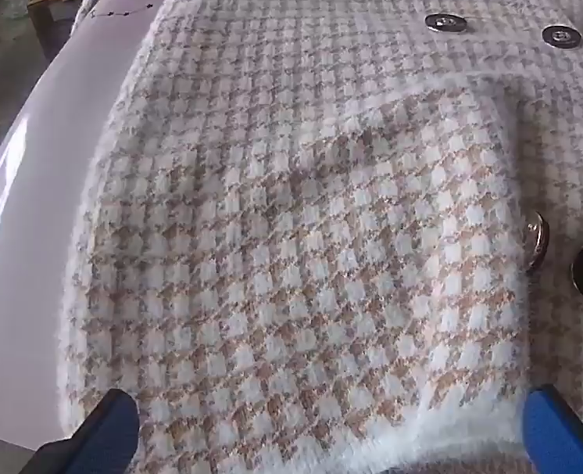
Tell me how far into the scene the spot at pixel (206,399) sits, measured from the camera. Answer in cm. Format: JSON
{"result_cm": 17.0}

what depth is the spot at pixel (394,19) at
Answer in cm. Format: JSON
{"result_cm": 28.5}

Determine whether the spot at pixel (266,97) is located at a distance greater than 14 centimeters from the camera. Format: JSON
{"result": true}

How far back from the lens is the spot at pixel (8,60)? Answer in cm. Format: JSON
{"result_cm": 111.7}

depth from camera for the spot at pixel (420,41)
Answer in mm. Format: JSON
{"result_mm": 261}

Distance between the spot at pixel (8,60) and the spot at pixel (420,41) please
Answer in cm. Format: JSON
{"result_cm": 128.2}

